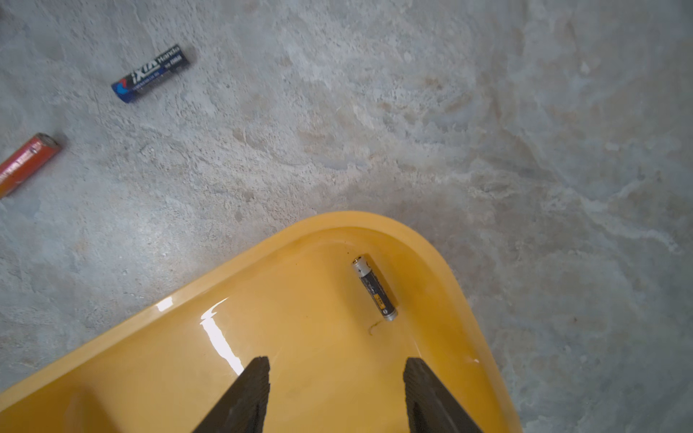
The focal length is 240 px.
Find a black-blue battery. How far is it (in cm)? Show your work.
Location: (155, 71)
Edge pixels: (117, 95), (183, 54)
Span in the image = √((183 - 117)² + (95 - 54)²) = 78 px
Actual span ≈ 4.4 cm
Distance from the camera = focal length × actual span / span in the image = 240 × 4.4 / 78 = 13.5 cm
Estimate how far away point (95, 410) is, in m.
0.156
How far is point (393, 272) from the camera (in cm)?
16.2
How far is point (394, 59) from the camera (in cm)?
15.7
